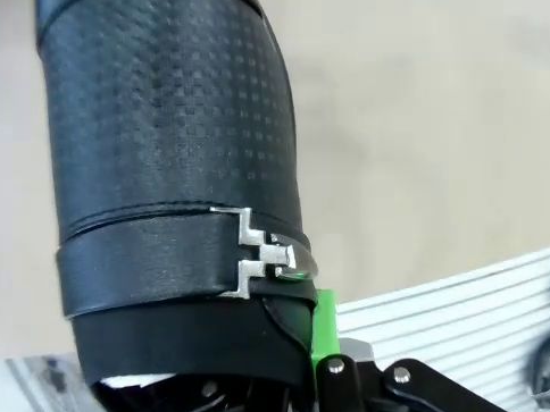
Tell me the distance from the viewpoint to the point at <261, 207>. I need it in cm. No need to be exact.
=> 11
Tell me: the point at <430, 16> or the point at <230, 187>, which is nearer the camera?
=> point at <230, 187>
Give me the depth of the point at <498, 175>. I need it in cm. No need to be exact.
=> 34
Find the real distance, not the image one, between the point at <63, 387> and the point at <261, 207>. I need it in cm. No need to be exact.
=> 169
